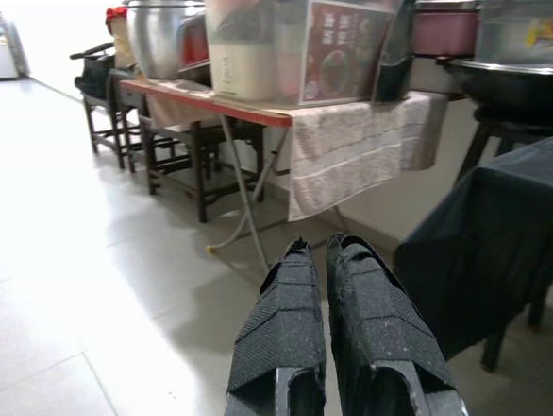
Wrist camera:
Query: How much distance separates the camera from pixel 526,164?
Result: 0.497 metres
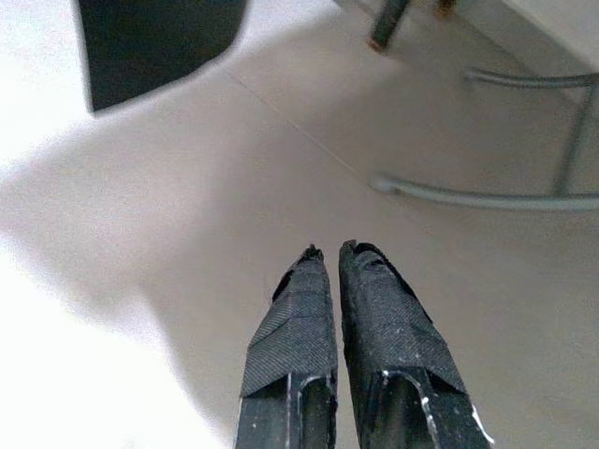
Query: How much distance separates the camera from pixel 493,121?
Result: 0.819 metres
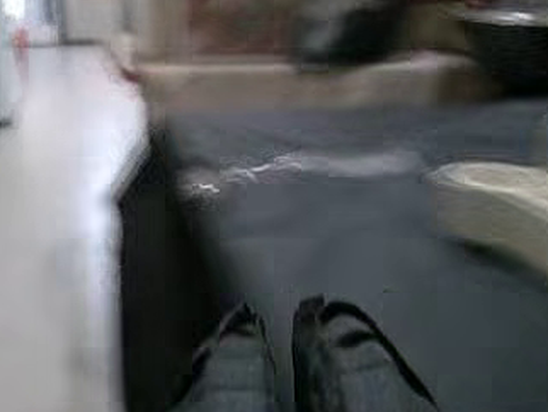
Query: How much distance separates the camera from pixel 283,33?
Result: 1.154 metres
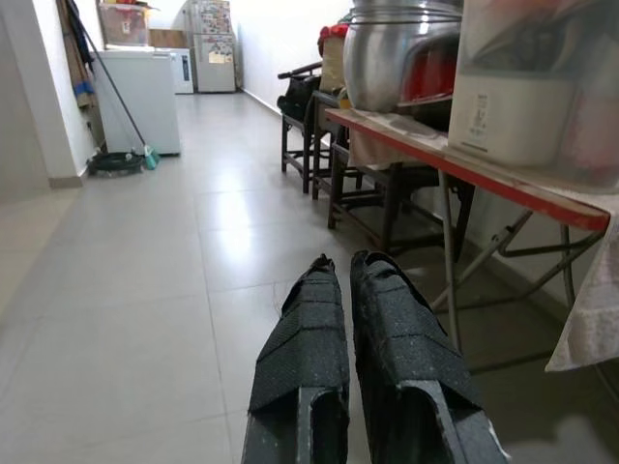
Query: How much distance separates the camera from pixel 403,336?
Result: 0.067 metres
